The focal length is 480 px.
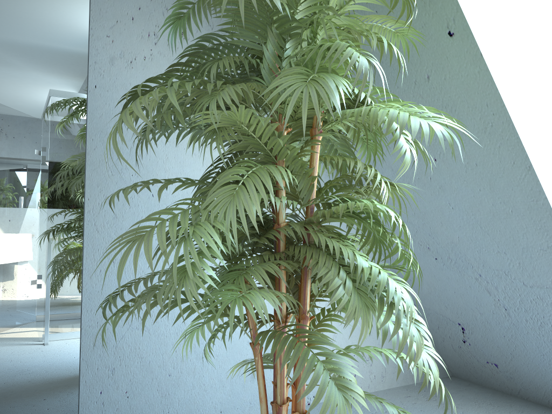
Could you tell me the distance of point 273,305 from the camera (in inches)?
38.5

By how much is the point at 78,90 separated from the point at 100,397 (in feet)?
4.31

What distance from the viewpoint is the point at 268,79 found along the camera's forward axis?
1.22 m

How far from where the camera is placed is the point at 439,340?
116 inches

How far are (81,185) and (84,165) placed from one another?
90 mm

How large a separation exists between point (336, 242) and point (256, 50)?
24.3 inches

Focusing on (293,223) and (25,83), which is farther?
(25,83)

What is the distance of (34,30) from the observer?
1983 millimetres

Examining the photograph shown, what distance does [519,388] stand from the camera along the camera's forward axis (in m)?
2.61

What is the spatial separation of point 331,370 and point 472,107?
120 centimetres

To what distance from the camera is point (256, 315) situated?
4.28ft

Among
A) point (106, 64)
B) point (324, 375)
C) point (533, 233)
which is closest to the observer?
point (324, 375)

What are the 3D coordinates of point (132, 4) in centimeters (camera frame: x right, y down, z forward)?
(-65, -92, 217)

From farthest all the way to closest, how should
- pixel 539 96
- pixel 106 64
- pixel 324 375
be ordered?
pixel 106 64 > pixel 539 96 > pixel 324 375

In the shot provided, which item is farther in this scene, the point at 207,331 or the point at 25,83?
the point at 207,331

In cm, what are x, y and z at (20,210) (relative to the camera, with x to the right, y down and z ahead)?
(-103, 1, 193)

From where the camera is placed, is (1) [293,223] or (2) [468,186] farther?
(2) [468,186]

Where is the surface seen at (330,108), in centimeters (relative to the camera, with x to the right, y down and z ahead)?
(10, -18, 87)

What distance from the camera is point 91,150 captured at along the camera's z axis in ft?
6.74

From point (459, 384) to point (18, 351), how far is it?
2.41 metres

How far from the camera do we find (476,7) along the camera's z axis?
1.62 meters

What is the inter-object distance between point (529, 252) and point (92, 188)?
73.3 inches

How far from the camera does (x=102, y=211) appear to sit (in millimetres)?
2067
